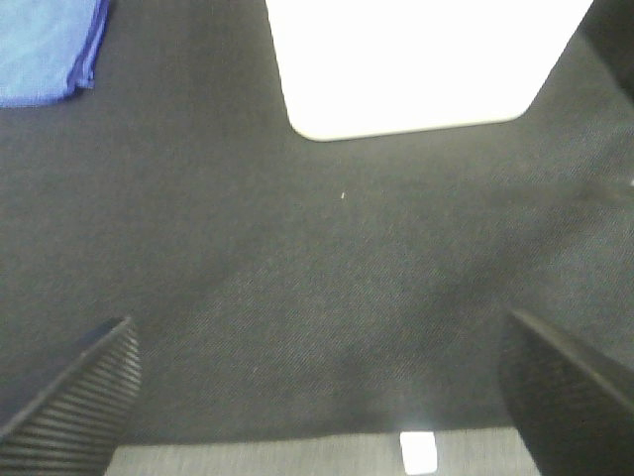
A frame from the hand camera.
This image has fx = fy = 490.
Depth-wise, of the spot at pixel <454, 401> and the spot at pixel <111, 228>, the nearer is the spot at pixel <454, 401>.
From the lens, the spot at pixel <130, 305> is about 362 mm away.
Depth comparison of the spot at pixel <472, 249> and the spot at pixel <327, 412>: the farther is the spot at pixel <472, 249>.
